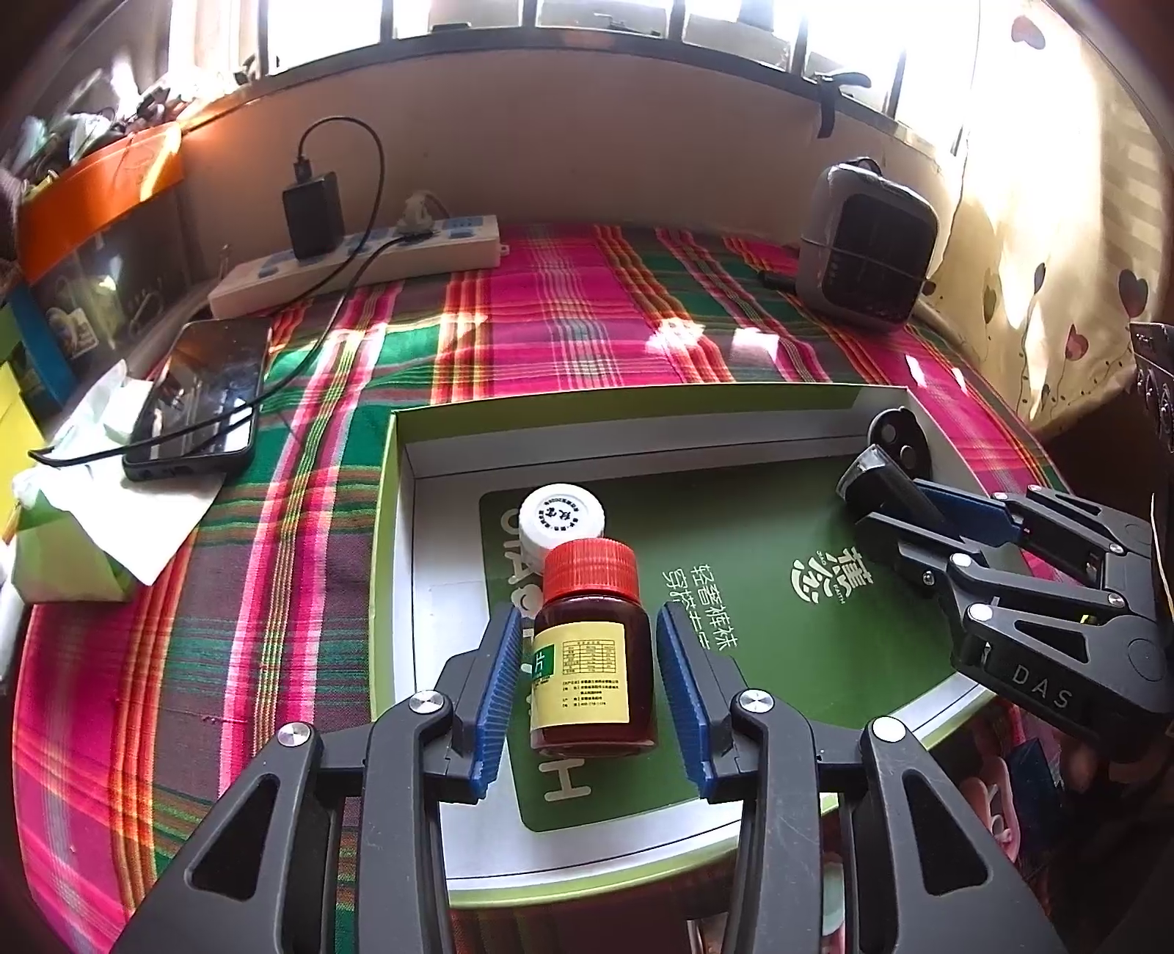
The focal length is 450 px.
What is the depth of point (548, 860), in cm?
9.1
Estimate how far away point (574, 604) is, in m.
0.11
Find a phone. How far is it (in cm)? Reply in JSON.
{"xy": [213, 369], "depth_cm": 19.0}
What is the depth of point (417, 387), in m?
0.21
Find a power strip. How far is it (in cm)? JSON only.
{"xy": [467, 243], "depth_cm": 29.2}
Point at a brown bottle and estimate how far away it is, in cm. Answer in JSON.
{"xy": [593, 641], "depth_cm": 10.0}
